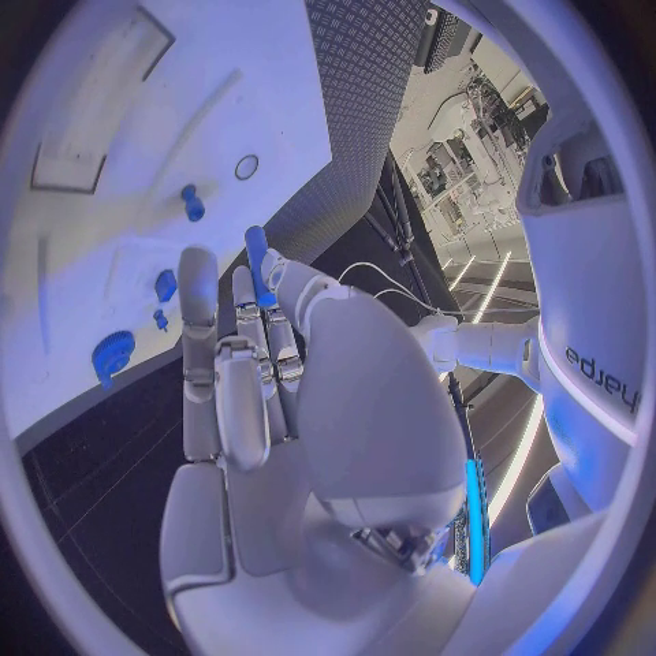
- Tell me if pixel <398, 201> is beyond 27 centimetres from the camera.
- Yes.
- Tell me how far into the scene pixel <428, 276> sits, measured from the camera. No need to be exact.
- 127 centimetres.
- Pixel <420, 260> is further than pixel <160, 257> by how much? No need to be exact.
- 113 centimetres.
- How far does the camera sit from pixel <366, 204>? No need to be exact.
- 49 centimetres.
- What's the z-distance of pixel <427, 254> from the camera? No need to be exact.
- 128 centimetres.
- What depth would a depth sensor at the camera report for pixel <163, 228>? No need to be exact.
- 11 centimetres.
